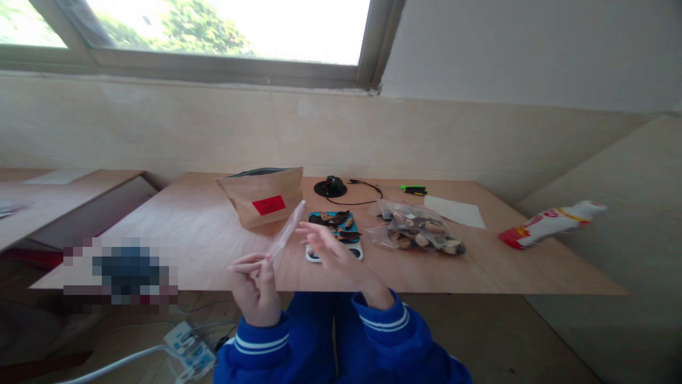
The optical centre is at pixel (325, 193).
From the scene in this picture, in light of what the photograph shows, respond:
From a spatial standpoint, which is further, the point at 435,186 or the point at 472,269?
the point at 435,186

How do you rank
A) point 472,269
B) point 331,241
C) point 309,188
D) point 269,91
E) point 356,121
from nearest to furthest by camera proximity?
point 331,241, point 472,269, point 269,91, point 356,121, point 309,188

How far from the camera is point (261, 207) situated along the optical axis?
406 millimetres

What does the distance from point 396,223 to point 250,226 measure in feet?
1.239

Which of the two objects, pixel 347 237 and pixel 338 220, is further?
pixel 338 220

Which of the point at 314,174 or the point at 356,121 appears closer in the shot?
the point at 356,121

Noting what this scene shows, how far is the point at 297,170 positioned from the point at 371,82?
1.289ft

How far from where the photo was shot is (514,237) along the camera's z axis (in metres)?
0.436

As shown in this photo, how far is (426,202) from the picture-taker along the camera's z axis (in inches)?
23.50

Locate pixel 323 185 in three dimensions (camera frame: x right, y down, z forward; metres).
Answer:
(-0.009, -0.040, 0.637)

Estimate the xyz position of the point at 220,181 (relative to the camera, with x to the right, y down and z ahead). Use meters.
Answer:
(-0.201, -0.031, 0.325)

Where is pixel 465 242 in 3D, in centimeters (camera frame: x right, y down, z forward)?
(37.7, 17.6, 45.9)

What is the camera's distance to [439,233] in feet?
1.320

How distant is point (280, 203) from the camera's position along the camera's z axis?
41.9cm

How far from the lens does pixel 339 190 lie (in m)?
0.622

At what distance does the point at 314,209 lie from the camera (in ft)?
1.738

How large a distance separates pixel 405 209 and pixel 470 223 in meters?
0.237

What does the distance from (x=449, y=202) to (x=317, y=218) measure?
48.1 centimetres

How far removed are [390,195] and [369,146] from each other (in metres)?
0.245

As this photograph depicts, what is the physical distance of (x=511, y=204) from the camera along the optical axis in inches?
29.43

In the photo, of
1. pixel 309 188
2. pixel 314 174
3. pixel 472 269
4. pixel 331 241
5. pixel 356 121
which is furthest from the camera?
pixel 314 174

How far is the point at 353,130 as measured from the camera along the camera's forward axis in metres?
0.568

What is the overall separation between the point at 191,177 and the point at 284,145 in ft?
1.378
